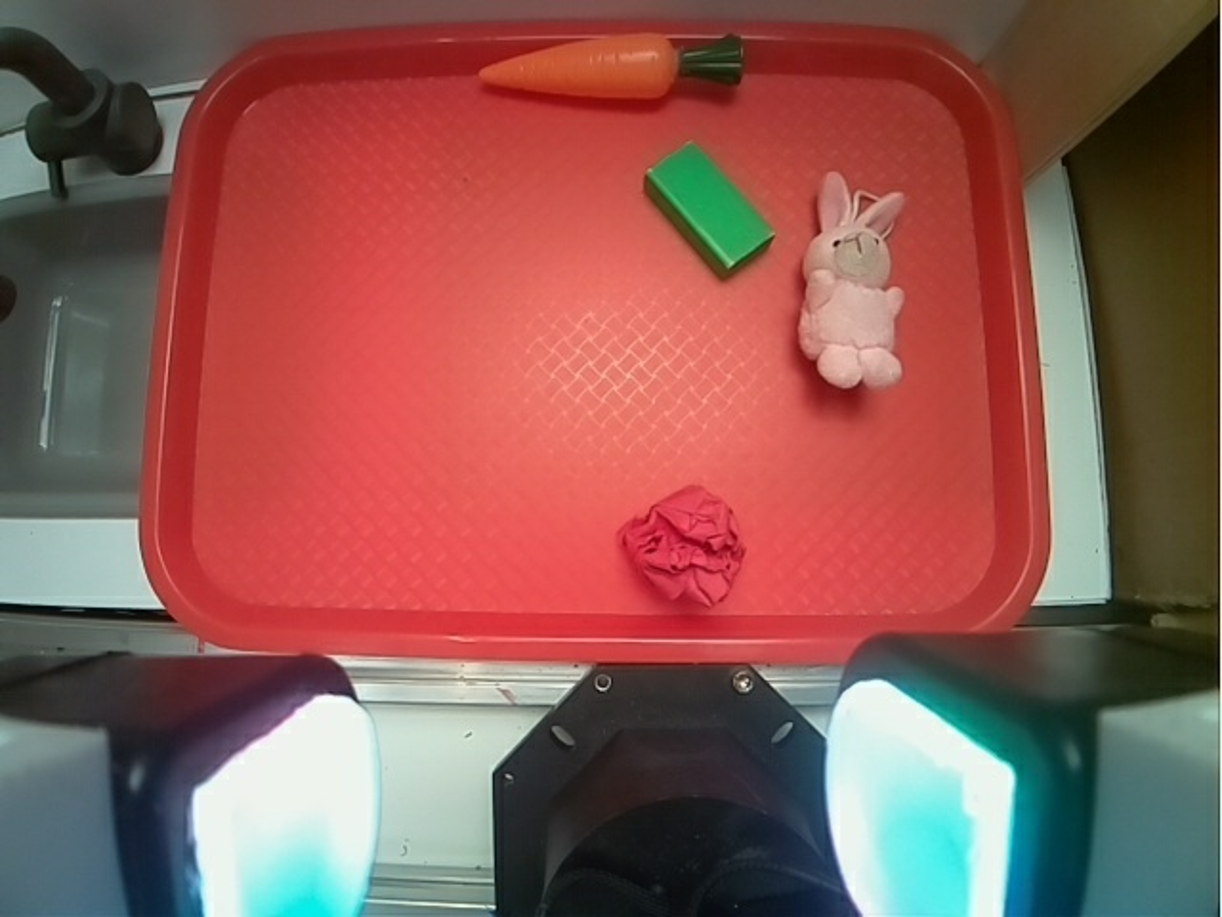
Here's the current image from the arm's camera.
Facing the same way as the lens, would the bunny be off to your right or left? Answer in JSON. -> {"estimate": "right"}
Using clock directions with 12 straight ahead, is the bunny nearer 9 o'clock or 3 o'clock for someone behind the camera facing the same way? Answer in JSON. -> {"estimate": "3 o'clock"}
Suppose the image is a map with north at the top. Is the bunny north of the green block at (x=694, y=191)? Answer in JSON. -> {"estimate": "no"}
